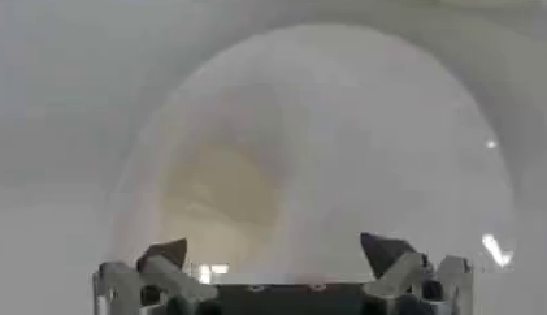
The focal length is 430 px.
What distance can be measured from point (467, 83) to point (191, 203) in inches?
9.53

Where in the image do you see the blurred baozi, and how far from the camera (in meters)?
[222,191], 0.302 meters

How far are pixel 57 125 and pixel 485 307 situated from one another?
372 mm

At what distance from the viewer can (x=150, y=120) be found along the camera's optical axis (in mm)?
285

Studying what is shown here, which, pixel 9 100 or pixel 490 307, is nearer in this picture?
pixel 9 100

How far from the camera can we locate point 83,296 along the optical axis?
0.284 metres

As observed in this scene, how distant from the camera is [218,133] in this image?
0.976 ft

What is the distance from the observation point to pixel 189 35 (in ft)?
0.955

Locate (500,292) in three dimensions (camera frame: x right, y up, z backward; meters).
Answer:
(0.197, -0.117, -0.378)

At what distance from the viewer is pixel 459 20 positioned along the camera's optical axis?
0.347 m

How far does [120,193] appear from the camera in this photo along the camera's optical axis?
0.930 feet

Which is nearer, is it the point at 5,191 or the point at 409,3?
the point at 5,191

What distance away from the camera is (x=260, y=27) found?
304 mm

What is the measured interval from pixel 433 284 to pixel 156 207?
199mm

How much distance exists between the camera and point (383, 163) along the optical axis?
1.091ft

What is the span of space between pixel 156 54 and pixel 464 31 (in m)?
0.247

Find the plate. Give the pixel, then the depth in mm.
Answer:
[396,145], 333 mm

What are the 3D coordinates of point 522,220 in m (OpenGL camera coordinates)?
(0.218, -0.055, -0.379)
